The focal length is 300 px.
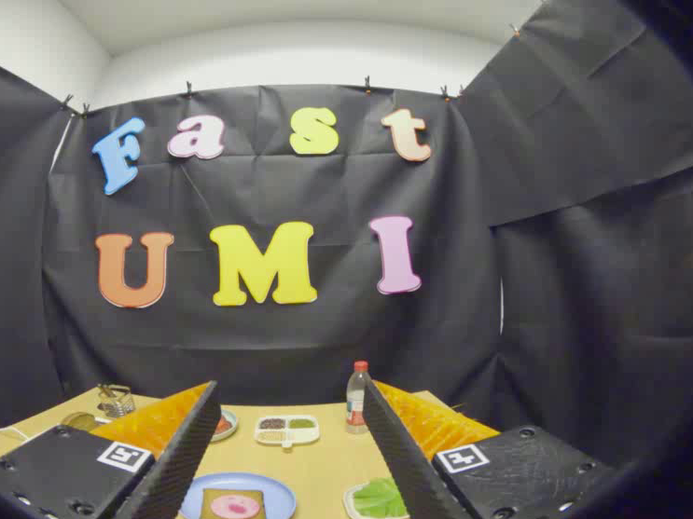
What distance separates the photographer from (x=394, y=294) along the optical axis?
1062 mm

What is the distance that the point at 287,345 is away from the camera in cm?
96.0

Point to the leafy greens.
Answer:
[379,498]

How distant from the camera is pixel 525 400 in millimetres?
836

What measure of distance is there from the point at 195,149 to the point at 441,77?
1.318 m

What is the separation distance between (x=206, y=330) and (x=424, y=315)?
77.9 cm

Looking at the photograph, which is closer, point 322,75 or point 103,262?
point 103,262

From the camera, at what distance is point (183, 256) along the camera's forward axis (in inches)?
36.40

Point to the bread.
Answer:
(233, 507)

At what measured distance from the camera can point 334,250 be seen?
3.447 feet

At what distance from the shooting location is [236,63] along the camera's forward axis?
1112 mm

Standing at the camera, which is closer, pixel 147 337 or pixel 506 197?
pixel 147 337

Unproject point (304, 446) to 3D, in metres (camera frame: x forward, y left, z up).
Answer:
(0.568, 0.078, -0.506)

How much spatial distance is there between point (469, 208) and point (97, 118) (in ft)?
5.634

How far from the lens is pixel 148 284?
0.874m

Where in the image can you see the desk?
[320, 480]

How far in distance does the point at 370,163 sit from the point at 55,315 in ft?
4.586

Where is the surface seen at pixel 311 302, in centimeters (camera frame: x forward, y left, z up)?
(100.8, 11.5, -16.7)

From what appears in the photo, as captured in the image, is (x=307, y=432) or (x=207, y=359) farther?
(x=207, y=359)

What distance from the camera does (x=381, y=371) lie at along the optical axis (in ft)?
3.380
